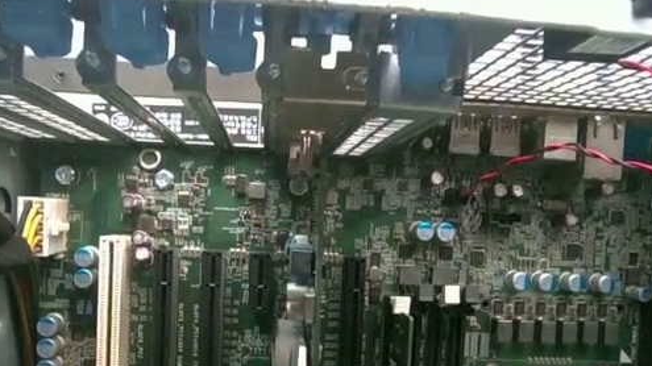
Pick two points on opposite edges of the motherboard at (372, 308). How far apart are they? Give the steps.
Real size ≈ 27.5 cm
Edge pixels: (41, 309), (641, 308)
Apparent size = √((641 - 41)² + (309 - 308)²) = 600 px
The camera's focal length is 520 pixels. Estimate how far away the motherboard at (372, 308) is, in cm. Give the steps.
Distance = focal length × real size / apparent size = 520 × 27.5 / 600 = 23.8 cm
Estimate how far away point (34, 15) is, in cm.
10.3
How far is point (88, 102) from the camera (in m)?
0.149
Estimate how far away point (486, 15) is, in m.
0.081
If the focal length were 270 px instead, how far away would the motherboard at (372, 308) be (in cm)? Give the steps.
Distance = focal length × real size / apparent size = 270 × 27.5 / 600 = 12.4 cm
